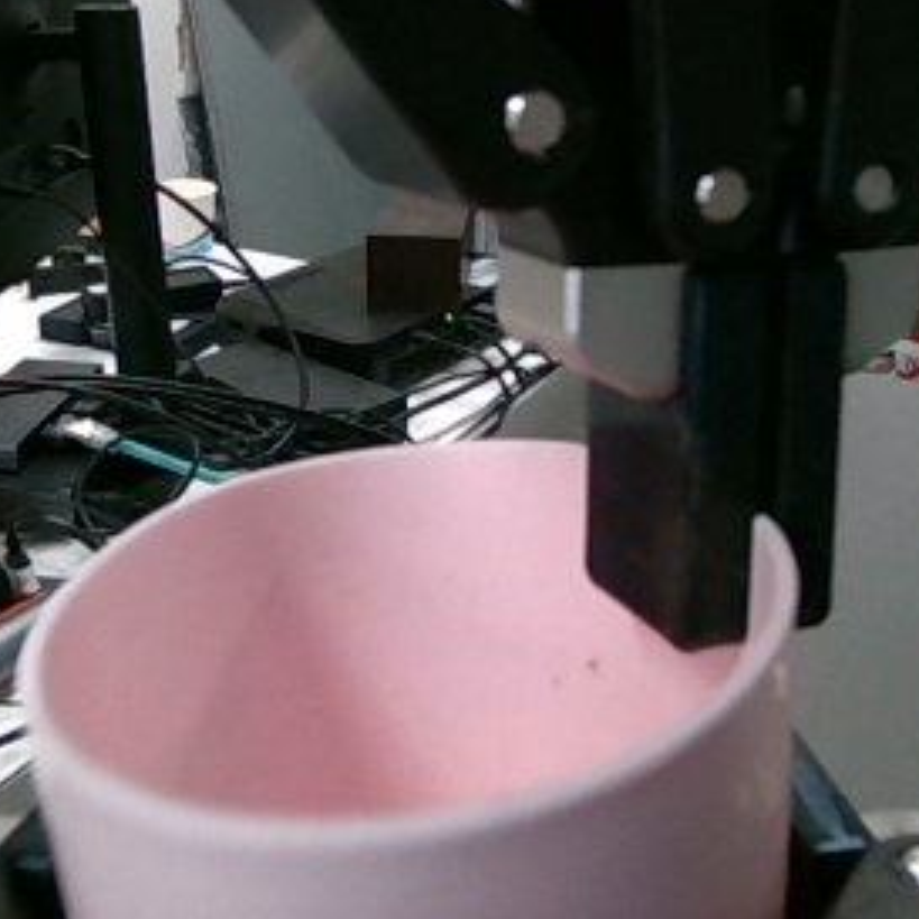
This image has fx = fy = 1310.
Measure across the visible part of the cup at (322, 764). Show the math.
True span: about 5.8 cm
Edges: (35, 764), (789, 764)
Apparent span = 789 - 35 = 754 px
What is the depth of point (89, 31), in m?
0.84
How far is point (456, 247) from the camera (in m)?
1.10
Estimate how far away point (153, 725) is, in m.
0.13
